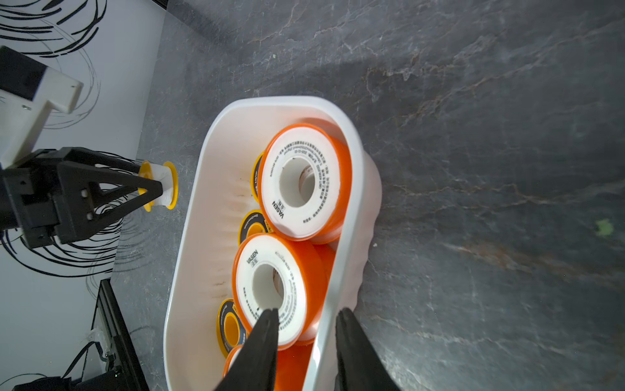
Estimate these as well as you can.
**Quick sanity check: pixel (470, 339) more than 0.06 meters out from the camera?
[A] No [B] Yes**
B

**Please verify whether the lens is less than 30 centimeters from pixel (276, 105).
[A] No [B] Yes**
B

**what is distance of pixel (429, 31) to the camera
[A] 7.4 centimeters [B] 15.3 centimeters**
B

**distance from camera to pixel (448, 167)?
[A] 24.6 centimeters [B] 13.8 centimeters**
B

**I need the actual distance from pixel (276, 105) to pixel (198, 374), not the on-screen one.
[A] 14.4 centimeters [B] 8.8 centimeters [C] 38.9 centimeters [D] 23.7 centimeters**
D

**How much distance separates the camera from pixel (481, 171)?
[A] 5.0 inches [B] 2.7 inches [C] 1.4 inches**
A

